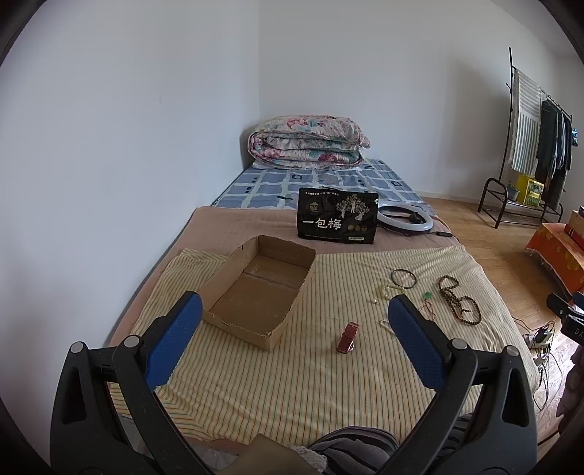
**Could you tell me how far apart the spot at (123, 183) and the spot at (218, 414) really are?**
51.4 cm.

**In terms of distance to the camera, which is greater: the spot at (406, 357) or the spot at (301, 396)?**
The spot at (406, 357).

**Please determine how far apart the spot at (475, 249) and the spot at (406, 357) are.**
131.5 cm.

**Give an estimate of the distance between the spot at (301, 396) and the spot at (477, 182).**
248.2 cm.

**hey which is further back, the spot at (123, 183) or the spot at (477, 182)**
The spot at (477, 182).

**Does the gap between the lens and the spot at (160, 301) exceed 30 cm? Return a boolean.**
True

